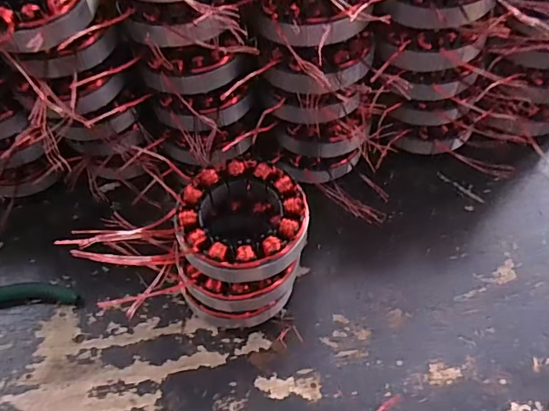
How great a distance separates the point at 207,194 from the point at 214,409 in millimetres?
151

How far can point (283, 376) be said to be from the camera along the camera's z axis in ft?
1.097

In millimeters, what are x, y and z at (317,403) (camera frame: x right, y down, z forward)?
(30, 139, 322)

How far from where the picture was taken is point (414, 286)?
379 mm

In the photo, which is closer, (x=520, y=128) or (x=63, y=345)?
(x=63, y=345)

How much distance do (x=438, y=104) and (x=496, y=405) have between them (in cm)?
23.8

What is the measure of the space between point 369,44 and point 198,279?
0.211m

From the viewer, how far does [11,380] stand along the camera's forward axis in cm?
33.3

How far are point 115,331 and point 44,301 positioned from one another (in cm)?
6.8

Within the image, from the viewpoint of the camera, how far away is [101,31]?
33.2 cm

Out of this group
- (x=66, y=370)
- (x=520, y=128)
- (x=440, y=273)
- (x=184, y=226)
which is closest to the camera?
(x=184, y=226)

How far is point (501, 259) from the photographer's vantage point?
0.390 meters

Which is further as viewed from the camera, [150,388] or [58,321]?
[58,321]

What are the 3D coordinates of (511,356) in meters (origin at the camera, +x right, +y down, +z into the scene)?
(0.170, 0.109, 0.341)

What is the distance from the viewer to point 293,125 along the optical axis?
1.296ft

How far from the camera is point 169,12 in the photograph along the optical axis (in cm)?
33.0

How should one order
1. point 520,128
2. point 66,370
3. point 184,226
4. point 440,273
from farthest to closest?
point 520,128 → point 440,273 → point 66,370 → point 184,226

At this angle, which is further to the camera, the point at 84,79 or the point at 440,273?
the point at 440,273

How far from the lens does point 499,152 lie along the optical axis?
0.443 meters

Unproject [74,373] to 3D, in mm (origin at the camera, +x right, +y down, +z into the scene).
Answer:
(-150, 126, 338)

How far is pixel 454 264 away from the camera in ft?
1.279

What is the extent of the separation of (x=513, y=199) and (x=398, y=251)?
0.117 meters

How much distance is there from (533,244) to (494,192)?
0.186 ft
